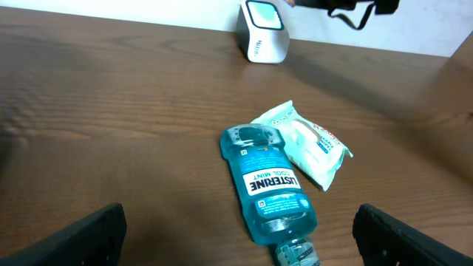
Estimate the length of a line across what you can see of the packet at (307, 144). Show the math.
Real size ≈ 12.4 cm
Opposite edges: (269, 110), (336, 169)
Apparent size = sqrt((336 - 269)^2 + (169 - 110)^2) = 89 px
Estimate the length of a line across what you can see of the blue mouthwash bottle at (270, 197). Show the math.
Real size ≈ 6.3 cm
Opposite edges: (242, 209), (300, 186)
Apparent size = sqrt((300 - 242)^2 + (209 - 186)^2) = 62 px
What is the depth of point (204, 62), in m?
0.453
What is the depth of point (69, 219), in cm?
20.6
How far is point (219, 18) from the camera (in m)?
0.559
